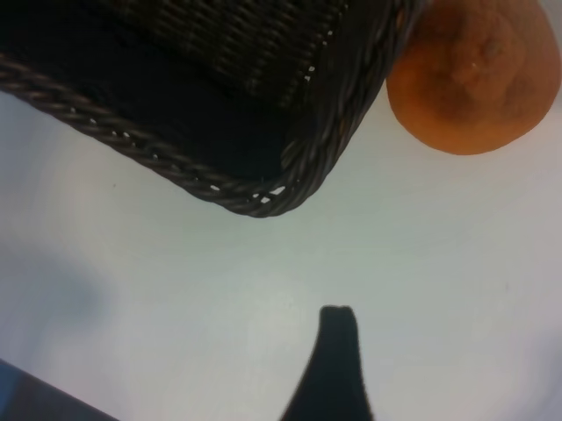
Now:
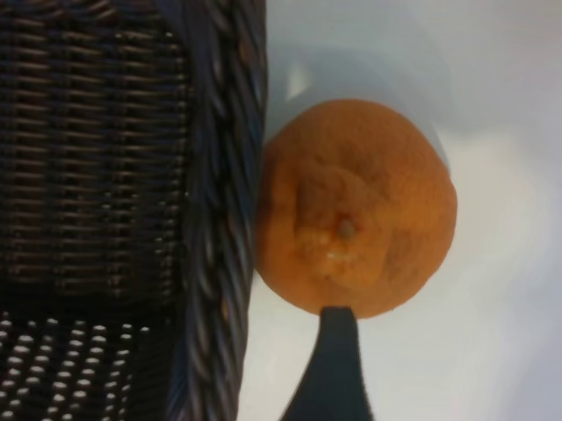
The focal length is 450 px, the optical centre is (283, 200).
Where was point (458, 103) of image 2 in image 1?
out of view
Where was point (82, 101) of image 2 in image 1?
out of view
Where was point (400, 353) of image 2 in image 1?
[453, 219]
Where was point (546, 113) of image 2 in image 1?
out of view
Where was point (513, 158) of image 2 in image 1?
out of view
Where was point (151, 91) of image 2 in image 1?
out of view
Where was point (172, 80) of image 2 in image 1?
out of view
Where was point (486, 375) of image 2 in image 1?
[509, 254]
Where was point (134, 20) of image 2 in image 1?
out of view
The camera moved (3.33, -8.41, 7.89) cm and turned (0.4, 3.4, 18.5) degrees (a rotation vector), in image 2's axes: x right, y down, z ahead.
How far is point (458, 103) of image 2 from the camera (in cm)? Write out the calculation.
Same point in image 1: out of view, so can't triangulate
Depth: about 19.9 cm
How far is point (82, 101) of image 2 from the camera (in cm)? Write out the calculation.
Same point in image 1: out of view, so can't triangulate
Depth: about 20.9 cm
